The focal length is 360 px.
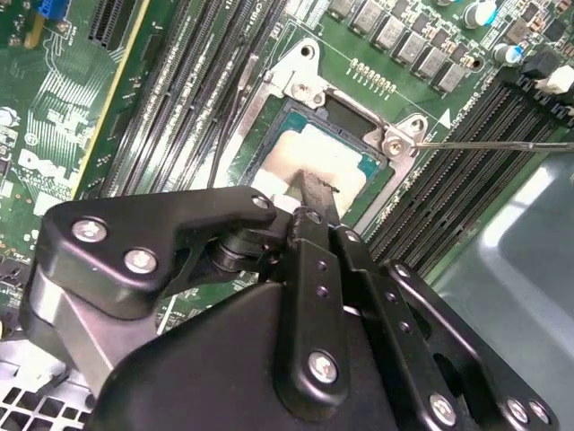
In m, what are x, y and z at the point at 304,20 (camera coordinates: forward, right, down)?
(0.135, 0.007, -0.074)

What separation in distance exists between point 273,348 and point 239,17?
0.394 ft

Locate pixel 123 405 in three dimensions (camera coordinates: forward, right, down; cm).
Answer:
(4.9, -2.2, 2.6)

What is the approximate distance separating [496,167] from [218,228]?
0.137m

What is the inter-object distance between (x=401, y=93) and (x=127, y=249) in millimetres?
126

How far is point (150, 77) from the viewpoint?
0.139 metres

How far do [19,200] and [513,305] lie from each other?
8.86 inches

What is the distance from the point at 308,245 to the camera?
9.9 centimetres

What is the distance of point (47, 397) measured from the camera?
227mm

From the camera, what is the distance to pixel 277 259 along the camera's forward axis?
0.372 feet

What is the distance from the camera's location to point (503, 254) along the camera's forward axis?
0.167 meters

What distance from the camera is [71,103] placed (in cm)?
14.5

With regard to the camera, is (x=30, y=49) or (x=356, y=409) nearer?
(x=356, y=409)

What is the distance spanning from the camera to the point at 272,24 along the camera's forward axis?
5.31 inches

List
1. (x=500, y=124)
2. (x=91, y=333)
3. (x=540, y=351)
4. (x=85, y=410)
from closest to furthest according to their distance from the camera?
(x=91, y=333) → (x=540, y=351) → (x=500, y=124) → (x=85, y=410)

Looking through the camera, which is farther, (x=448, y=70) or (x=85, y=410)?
(x=85, y=410)

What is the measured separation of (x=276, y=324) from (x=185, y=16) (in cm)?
11.8

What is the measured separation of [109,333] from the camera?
2.50 inches

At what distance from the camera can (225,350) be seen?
64 mm

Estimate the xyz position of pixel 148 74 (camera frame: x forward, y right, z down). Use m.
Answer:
(0.137, -0.053, -0.054)

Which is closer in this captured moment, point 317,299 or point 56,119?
point 317,299

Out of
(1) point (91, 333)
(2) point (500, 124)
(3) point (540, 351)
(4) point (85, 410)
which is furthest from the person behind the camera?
(4) point (85, 410)

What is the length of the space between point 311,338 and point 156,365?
0.028 m
